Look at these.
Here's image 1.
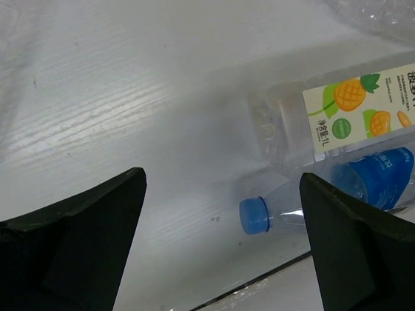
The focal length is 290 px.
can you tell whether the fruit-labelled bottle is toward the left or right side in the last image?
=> right
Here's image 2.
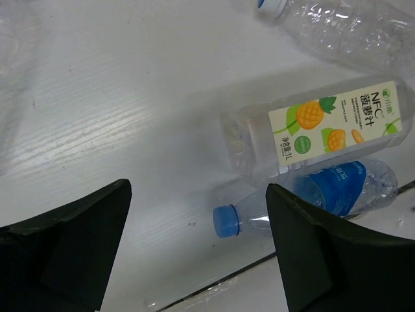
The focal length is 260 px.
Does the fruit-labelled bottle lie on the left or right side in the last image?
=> right
